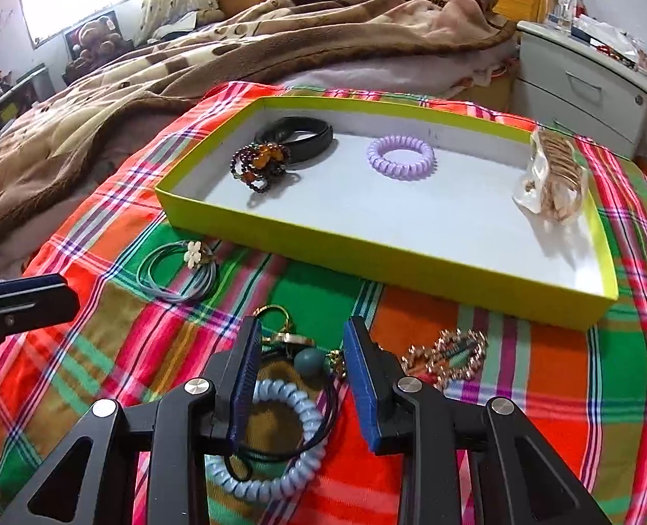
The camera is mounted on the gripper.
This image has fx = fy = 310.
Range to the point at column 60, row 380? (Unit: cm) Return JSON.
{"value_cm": 12.8}
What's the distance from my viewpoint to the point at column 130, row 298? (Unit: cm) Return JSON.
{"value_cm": 16.2}
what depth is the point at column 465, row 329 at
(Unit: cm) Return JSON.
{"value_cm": 14.0}
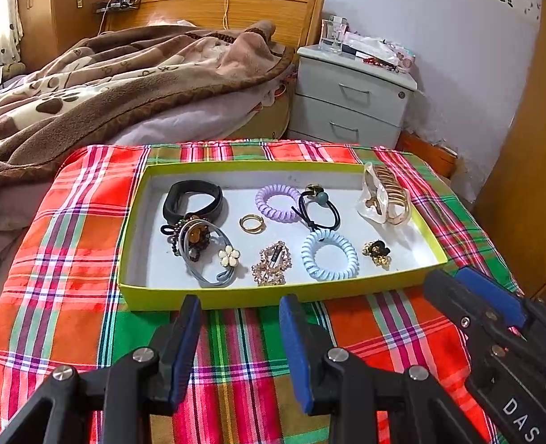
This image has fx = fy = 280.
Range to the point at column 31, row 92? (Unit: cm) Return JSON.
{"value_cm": 58.8}
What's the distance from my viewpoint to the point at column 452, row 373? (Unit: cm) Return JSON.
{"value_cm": 17.1}
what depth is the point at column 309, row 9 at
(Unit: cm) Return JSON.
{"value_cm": 94.6}
